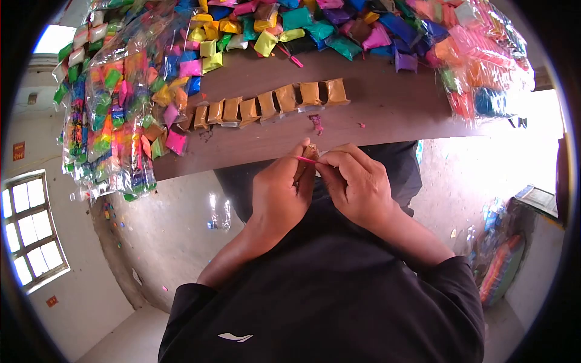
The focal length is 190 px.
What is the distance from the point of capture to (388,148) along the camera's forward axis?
421mm

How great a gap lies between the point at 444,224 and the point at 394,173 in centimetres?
109.7

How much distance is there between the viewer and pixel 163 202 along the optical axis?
52.16 inches

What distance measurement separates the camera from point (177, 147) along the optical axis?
432 millimetres

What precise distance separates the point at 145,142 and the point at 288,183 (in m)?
0.46

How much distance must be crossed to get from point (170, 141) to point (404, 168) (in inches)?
24.20

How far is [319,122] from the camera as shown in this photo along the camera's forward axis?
36.3 centimetres

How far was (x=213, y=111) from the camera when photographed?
1.244 ft

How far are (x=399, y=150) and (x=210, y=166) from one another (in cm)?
47.7

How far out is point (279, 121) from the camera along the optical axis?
381 mm

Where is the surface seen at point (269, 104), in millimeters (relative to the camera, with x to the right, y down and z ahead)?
(-35, -156, 357)

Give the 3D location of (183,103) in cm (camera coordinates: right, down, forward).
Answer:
(-27.8, -20.7, 41.4)

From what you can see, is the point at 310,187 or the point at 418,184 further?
the point at 418,184

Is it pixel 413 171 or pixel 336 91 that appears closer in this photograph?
pixel 336 91

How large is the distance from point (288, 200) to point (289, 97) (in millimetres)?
220

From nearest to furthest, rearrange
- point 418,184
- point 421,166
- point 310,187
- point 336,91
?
point 310,187, point 336,91, point 418,184, point 421,166

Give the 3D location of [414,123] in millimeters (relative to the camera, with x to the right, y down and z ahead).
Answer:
(284, -127, 328)

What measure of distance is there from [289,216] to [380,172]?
5.18 inches

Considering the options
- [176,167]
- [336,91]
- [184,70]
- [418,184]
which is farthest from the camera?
[176,167]

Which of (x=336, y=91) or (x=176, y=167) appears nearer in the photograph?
(x=336, y=91)

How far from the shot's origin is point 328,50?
1.065ft

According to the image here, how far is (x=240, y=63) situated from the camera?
14.63 inches

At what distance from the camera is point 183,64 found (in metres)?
0.35
